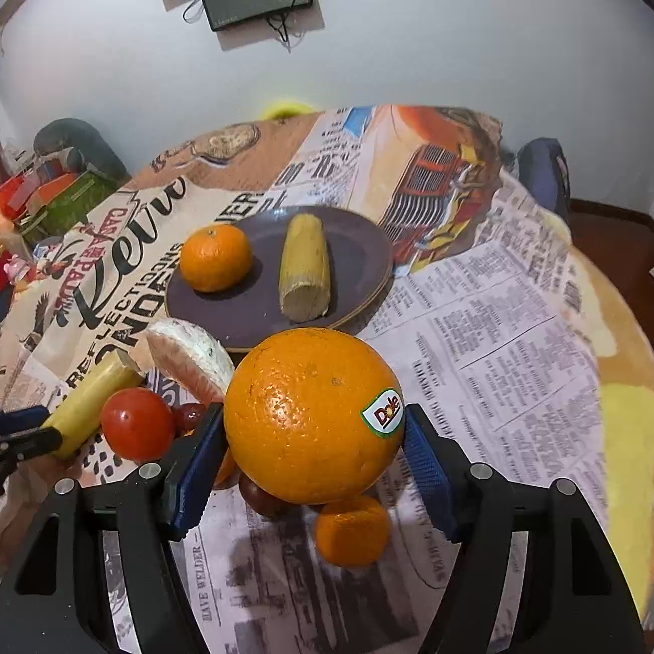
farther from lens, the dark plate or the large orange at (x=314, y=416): the dark plate
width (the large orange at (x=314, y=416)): 61 mm
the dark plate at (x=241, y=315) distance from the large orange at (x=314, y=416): 160 mm
